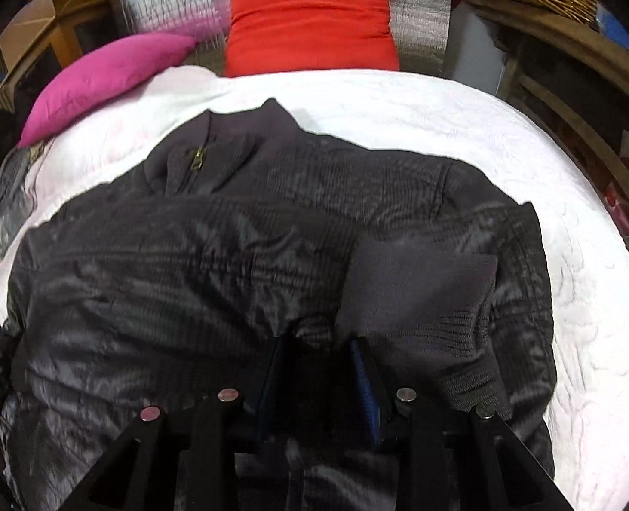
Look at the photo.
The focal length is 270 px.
1. Would you say the spot at pixel column 348, row 142 or the grey ribbed cuff near column 430, row 283 is farther from the camera?
I'd go with the spot at pixel column 348, row 142.
2. Tell me which of the spot at pixel column 357, row 110 and the spot at pixel column 311, row 264 is more distant from the lens.
Farther: the spot at pixel column 357, row 110
3. Say the depth of the spot at pixel column 184, row 246.
It's roughly 12.9 centimeters from the lens.
4. please estimate depth for the spot at pixel column 481, row 108
Estimated at 31.8 centimeters.
5. Range to the spot at pixel column 443, row 199?
Approximately 15.0 centimeters.
